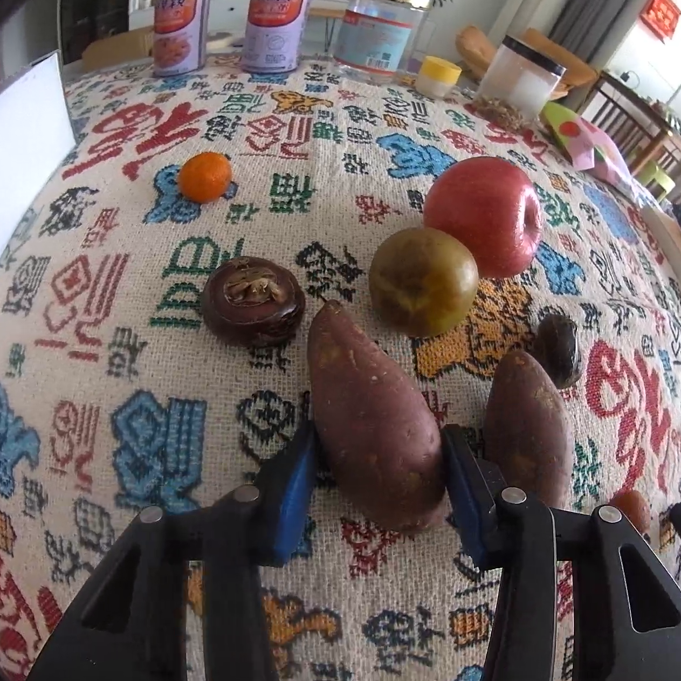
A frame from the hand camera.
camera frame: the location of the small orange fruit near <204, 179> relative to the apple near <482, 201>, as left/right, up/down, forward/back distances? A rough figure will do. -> 14 cm left, 2 cm up, 1 cm forward
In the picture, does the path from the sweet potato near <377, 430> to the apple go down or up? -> up
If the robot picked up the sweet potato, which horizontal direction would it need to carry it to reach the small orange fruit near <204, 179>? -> left
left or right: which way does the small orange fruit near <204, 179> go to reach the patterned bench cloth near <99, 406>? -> left
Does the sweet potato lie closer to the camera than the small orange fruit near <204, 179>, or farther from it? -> closer
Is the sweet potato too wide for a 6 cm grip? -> no
